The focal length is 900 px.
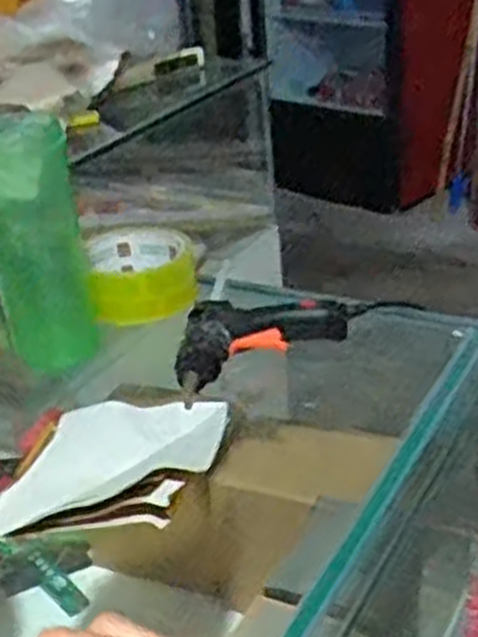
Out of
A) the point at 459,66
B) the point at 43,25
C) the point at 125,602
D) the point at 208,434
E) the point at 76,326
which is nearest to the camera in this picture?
the point at 208,434

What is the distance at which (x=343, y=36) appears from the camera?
2.353m

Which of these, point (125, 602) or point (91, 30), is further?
point (91, 30)

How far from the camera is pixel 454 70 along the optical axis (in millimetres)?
2574

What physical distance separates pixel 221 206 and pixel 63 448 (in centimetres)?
82.5

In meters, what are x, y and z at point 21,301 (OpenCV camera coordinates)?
(-0.146, -0.011, 0.601)

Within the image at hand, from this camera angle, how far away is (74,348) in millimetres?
634

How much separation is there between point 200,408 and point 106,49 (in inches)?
28.04

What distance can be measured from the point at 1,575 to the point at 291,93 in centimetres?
231.6

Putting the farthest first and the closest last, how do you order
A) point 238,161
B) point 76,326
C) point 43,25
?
point 238,161
point 43,25
point 76,326

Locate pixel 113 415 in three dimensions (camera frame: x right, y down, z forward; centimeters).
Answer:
(-7.4, 5.7, 52.1)

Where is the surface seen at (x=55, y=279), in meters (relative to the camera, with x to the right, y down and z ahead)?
(-0.124, -0.026, 0.609)

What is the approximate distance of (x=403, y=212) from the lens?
2.851 meters

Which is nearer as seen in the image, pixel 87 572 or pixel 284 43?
pixel 87 572

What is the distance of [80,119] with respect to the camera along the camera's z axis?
1.085 metres

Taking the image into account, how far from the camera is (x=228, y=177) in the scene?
1.417 m

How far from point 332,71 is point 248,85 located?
1325mm

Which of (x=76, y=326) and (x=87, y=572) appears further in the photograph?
(x=87, y=572)

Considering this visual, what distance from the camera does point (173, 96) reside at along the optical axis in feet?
4.066

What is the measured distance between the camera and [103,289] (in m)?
0.629

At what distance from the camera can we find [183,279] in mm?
652

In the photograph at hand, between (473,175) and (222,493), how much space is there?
2.191 meters

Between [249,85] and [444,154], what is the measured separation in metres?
1.425
